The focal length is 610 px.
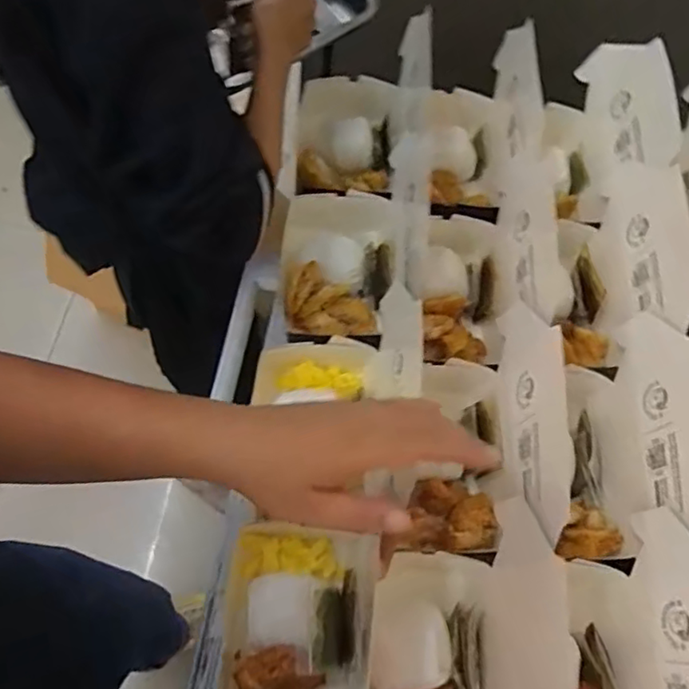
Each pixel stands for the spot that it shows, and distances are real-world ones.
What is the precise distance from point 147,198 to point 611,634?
0.555m

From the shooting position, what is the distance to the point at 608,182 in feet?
2.460

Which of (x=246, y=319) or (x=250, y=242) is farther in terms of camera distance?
(x=246, y=319)

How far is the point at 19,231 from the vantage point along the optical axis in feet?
5.552

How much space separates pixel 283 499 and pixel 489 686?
32.6cm

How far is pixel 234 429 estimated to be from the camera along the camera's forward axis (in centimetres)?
38.4

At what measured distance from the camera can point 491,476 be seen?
2.095 feet

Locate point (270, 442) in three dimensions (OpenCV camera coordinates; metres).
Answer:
(-0.047, 0.062, 0.380)

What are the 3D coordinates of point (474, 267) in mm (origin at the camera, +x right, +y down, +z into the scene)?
(154, -92, 737)

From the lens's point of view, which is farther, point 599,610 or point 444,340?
point 444,340

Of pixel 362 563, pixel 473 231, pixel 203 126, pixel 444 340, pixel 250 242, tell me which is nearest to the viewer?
pixel 203 126

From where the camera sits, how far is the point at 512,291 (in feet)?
2.156

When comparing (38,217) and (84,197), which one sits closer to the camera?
(84,197)

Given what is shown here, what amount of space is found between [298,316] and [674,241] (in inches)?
15.56

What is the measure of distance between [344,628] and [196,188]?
40.7cm

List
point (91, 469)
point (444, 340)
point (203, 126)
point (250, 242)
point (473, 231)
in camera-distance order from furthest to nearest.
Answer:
point (473, 231) → point (444, 340) → point (250, 242) → point (203, 126) → point (91, 469)

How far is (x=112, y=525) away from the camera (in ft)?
4.327

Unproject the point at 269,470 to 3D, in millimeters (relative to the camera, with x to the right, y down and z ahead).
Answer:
(-47, 78, 373)

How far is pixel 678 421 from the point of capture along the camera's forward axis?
563 millimetres

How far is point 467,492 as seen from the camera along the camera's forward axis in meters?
0.635

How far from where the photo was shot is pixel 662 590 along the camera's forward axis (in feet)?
1.723

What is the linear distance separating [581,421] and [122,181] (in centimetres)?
51.6

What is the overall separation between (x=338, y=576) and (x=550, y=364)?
28.4cm
